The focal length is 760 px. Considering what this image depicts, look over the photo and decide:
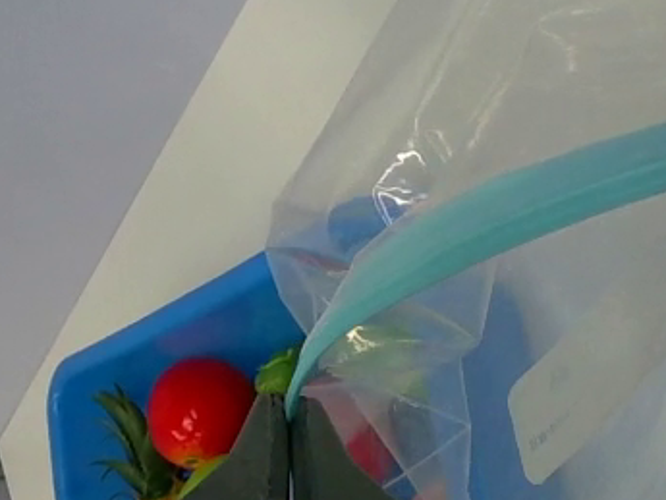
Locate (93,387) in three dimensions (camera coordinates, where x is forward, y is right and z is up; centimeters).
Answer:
(57.5, -18.7, -10.7)

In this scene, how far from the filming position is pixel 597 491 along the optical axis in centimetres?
38.6

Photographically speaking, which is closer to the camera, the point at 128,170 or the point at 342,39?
the point at 342,39

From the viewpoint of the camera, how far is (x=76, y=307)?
2.731ft

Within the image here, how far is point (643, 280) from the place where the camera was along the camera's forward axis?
39.4 cm

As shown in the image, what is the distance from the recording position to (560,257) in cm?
41.8

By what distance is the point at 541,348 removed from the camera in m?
0.411

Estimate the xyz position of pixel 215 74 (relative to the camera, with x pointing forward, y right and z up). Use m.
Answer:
(0.676, -0.104, 0.153)

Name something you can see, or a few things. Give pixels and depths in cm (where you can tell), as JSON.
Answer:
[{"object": "clear bag", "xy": [639, 78]}, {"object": "zip-top bag", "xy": [639, 348], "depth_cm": 39.0}, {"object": "zipper", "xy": [582, 174]}]

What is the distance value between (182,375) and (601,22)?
34.5 cm

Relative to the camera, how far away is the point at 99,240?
77.9cm

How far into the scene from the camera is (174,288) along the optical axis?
2.288 ft

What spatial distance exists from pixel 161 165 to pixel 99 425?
0.867 feet

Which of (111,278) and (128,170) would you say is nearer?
(128,170)

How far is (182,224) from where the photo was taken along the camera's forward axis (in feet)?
2.278

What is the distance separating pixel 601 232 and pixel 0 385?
0.740 metres

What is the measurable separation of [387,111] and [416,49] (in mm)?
43

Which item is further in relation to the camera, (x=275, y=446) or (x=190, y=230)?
(x=190, y=230)
